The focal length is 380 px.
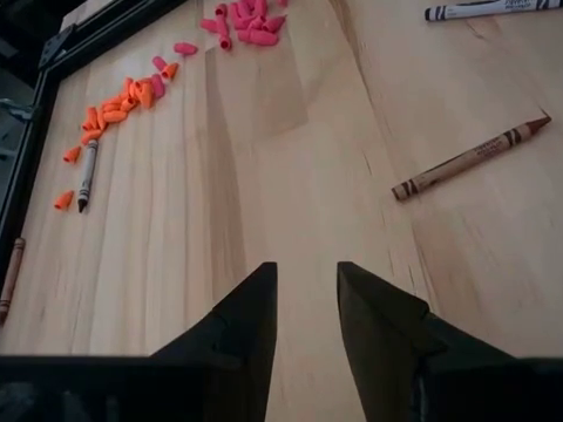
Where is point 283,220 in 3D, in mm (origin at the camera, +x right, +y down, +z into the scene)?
(1, 7, 262)

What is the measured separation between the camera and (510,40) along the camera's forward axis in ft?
0.80

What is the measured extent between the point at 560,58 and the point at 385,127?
106 mm

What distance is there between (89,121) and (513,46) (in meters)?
0.41

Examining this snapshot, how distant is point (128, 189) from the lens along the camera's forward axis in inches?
14.04

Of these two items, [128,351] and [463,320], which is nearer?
[463,320]

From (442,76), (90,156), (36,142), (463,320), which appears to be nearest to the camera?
(463,320)

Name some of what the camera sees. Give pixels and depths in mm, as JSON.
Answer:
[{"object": "brown crayon", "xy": [470, 157], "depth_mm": 217}]

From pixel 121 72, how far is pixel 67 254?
0.24 meters

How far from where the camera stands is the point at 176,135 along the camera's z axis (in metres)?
0.36

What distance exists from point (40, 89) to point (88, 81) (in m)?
0.08

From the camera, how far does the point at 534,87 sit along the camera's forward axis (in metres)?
0.22

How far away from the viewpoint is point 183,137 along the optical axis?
1.157 ft

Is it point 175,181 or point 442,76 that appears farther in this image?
point 175,181

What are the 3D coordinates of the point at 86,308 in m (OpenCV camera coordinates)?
(-0.163, 0.082, 0.313)

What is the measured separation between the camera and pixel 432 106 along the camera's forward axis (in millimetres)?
248

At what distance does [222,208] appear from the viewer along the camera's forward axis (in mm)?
293

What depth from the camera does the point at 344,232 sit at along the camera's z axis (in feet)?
0.78
